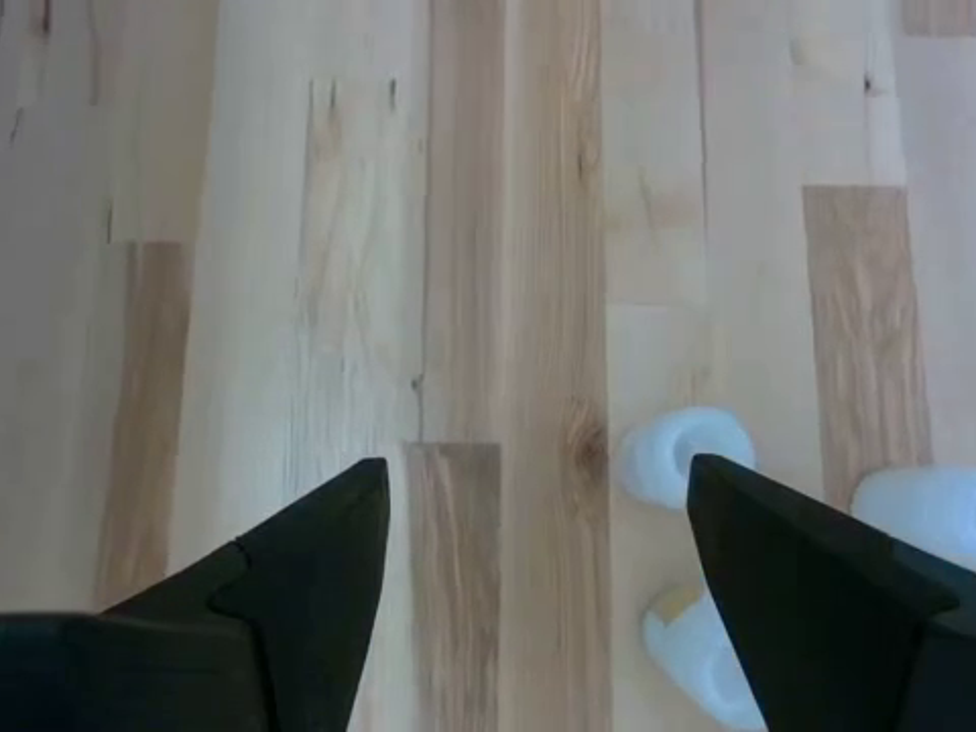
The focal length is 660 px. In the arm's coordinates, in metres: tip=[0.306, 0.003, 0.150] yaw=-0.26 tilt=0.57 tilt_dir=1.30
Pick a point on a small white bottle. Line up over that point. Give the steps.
Small white bottle: pixel (970, 515)
Where the gripper would land: (503, 509)
Offset right in the picture ≈ 0.148 m
Offset up in the picture ≈ -0.003 m
Picture right, in the arm's axes = (cos(yaw), sin(yaw)) = (cos(-0.26), sin(-0.26)) = (0.966, -0.257)
Picture up, in the arm's axes = (-sin(yaw), cos(yaw)) = (0.257, 0.966)
Move = offset right · picture right + offset up · picture up = 0.148 · (0.966, -0.257) + (-0.003) · (0.257, 0.966) = (0.142, -0.041) m
Target = tip + move = (0.306, 0.003) + (0.142, -0.041) = (0.448, -0.038) m
Length of the move = √(0.142² + (-0.041)²) = 0.148 m
Lined up to begin with (within 0.02 m)? 0.148 ≥ 0.02, so no
